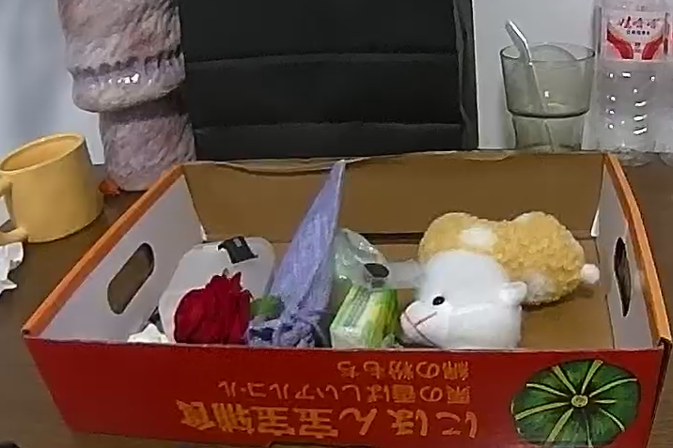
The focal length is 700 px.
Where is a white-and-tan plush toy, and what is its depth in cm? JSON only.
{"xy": [533, 247], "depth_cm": 41.7}
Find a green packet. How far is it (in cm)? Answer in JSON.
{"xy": [366, 319], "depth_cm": 36.0}
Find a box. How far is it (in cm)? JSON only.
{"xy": [590, 353], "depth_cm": 29.6}
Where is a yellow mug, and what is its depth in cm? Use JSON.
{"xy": [47, 184], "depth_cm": 56.1}
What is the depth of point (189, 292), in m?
0.36
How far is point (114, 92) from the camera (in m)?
0.59
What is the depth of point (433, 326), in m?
0.36
